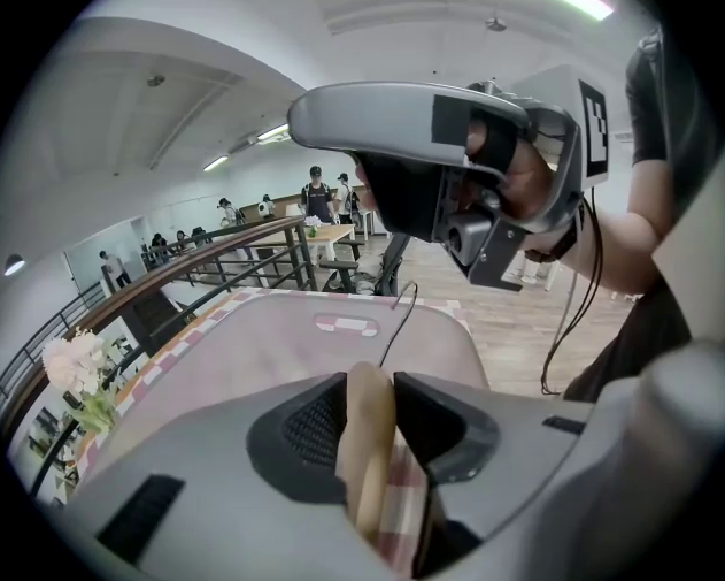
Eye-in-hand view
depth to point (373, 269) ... 1.422 m
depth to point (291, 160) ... 4.300 m
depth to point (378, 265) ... 1.441 m
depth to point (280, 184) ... 4.735 m
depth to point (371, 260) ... 1.480 m
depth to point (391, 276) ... 1.367 m
